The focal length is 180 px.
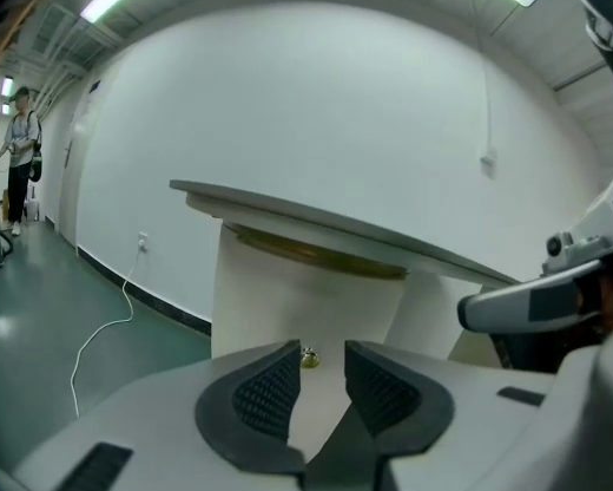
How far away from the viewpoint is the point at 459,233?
2.219 feet

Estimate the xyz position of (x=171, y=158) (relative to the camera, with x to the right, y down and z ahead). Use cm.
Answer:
(-79.6, -50.6, 87.1)

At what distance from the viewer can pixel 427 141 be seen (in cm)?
66.2

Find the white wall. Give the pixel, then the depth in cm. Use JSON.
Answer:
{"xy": [337, 106], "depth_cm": 71.0}

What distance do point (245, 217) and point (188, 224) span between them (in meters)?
0.950

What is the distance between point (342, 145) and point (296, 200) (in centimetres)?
32.1

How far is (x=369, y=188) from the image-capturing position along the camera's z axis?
0.727 metres

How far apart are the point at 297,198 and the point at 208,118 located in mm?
708

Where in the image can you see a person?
[22,151]

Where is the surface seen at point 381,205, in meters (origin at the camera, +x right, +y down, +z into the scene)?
(0.325, -0.176, 0.726)

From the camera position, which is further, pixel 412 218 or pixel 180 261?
pixel 180 261

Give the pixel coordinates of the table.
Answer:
(337,229)

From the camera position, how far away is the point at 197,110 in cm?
82.0

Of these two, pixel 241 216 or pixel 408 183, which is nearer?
pixel 241 216

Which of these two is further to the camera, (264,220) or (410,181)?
(410,181)

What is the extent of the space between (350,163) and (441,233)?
532 millimetres

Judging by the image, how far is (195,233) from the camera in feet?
2.844

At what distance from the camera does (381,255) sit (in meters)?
0.127

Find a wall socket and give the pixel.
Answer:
(144, 240)

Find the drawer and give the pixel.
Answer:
(267,300)

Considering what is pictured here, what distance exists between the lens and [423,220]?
70.1 cm

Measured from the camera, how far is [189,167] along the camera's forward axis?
33.65 inches
